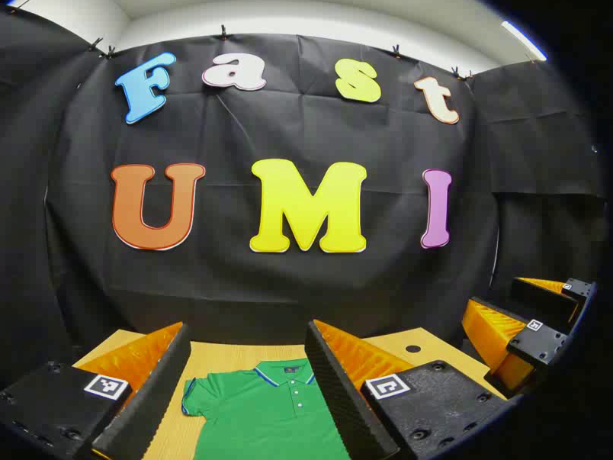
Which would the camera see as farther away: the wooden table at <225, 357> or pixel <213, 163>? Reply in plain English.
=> Ranking the wooden table at <225, 357> and pixel <213, 163> by depth, the farther comes out as pixel <213, 163>.
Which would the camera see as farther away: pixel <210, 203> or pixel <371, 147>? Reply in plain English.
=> Ranking pixel <210, 203> and pixel <371, 147> by depth, the farther comes out as pixel <371, 147>.
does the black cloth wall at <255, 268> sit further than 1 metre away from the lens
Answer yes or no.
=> no
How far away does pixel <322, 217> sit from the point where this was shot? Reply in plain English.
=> Pixel <322, 217> lies at roughly 0.700 metres from the camera.
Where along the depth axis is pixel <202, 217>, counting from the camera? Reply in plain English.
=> From where the picture was taken, pixel <202, 217> is about 0.632 metres away.
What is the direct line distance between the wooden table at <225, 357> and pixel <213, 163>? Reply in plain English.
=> The real-world distance between the wooden table at <225, 357> and pixel <213, 163> is approximately 0.630 metres.
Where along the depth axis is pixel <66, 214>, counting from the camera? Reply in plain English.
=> From where the picture was taken, pixel <66, 214> is about 0.478 metres away.
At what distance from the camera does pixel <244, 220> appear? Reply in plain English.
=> Pixel <244, 220> has a depth from the camera of 0.658 metres.
